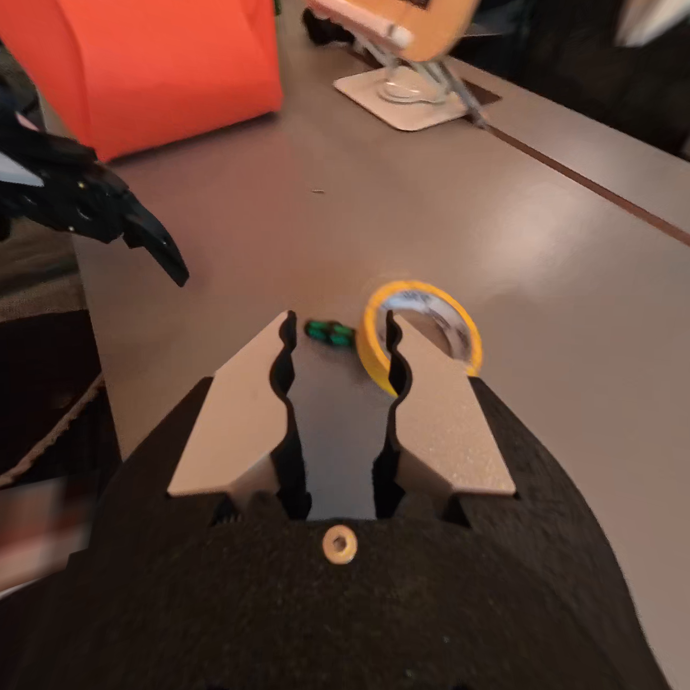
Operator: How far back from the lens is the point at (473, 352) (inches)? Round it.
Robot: 9 inches.
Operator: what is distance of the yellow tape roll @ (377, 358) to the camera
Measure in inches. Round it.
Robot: 8 inches.
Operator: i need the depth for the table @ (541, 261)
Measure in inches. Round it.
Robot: 12 inches.
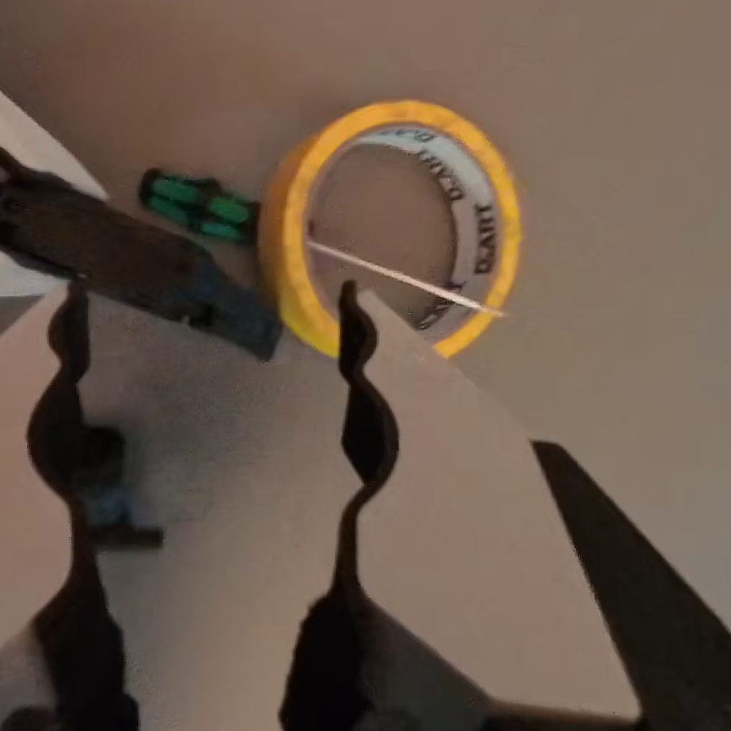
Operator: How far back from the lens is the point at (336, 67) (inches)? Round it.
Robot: 11 inches.
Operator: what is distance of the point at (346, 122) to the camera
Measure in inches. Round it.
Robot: 9 inches.
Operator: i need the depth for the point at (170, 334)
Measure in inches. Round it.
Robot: 10 inches.
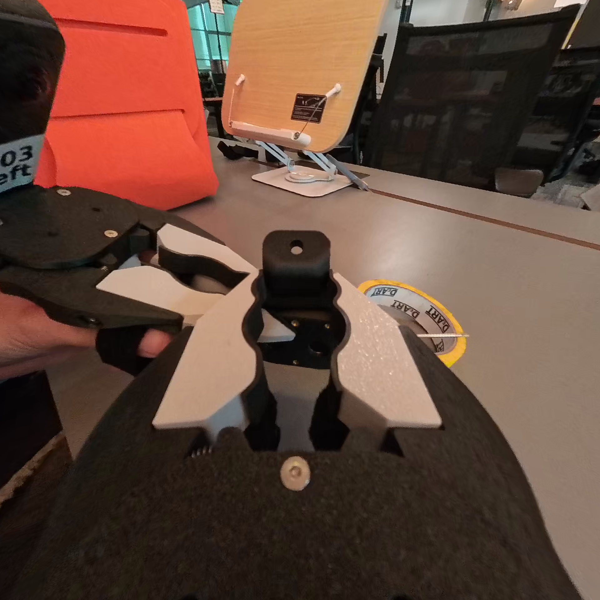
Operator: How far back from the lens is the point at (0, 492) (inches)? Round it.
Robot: 6 inches.
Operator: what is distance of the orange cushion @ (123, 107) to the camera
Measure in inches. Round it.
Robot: 14 inches.
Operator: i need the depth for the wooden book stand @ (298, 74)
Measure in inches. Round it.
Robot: 17 inches.
